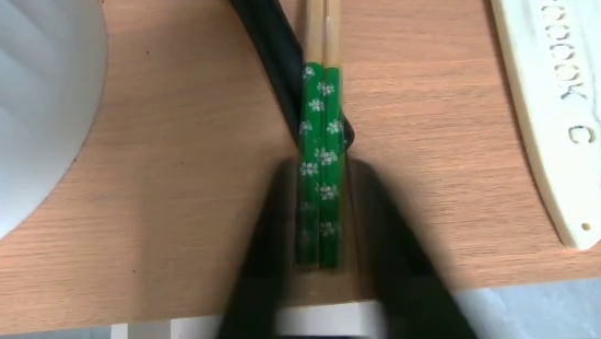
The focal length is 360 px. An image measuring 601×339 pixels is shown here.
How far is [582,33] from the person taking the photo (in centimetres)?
15.3

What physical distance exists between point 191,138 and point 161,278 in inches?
2.13

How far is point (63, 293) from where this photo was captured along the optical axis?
0.411 ft

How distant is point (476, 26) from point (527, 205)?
0.08 m

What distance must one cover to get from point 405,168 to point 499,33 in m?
0.07

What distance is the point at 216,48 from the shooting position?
154mm

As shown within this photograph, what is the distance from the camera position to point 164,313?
0.411 ft

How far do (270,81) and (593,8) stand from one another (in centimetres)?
14.4

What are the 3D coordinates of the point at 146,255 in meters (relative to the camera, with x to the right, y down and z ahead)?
(-0.057, 0.032, 0.132)

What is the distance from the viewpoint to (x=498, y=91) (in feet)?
0.51

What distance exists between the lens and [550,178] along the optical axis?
0.14m

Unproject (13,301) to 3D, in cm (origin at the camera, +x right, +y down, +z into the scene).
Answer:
(-10.3, 4.7, 12.7)

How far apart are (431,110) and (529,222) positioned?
2.28 inches

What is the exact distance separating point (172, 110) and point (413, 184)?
0.10 metres

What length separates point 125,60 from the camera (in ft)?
0.49

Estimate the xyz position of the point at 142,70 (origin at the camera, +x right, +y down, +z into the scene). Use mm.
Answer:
(-66, -41, 150)

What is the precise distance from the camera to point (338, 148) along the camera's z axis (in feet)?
0.42

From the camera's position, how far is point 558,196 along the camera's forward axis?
0.14 metres
